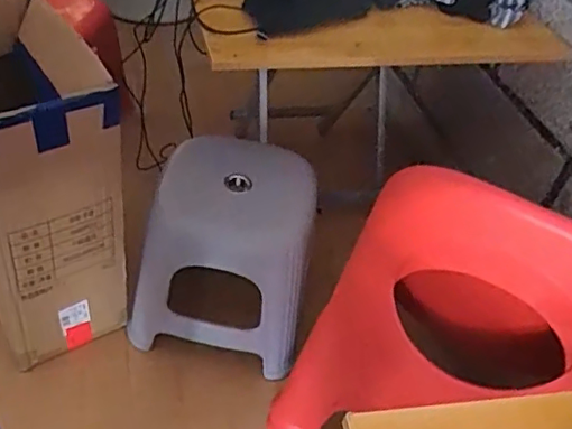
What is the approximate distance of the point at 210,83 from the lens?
1526 mm

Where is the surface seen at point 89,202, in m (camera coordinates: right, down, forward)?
(-0.291, -0.018, 0.895)

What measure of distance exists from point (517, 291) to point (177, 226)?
1.648 ft

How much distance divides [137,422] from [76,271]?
0.921 feet

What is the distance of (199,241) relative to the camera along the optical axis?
0.97m

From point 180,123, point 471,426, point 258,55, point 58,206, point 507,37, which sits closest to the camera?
point 471,426

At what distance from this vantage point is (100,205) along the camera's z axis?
0.91 meters

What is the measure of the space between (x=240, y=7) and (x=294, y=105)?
23.03 inches

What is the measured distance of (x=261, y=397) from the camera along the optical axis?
3.585ft

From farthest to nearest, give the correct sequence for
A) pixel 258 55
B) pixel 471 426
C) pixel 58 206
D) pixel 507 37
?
pixel 507 37, pixel 258 55, pixel 58 206, pixel 471 426

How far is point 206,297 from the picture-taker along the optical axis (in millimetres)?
1049

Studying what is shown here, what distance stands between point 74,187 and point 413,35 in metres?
0.64

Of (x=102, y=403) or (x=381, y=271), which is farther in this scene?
(x=102, y=403)

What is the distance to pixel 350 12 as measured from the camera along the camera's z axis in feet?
3.71

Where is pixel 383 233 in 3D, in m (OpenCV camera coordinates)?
(0.108, 0.021, 0.740)

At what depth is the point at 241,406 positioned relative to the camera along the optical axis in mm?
1080

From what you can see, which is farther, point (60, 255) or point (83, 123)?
point (60, 255)

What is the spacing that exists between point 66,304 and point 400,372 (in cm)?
55.9

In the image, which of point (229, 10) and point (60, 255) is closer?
point (60, 255)

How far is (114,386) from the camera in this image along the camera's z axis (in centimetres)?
108.9

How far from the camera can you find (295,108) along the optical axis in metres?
1.64

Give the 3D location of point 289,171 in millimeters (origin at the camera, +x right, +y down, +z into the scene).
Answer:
(4, -73, 1064)

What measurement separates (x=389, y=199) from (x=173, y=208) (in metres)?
0.39
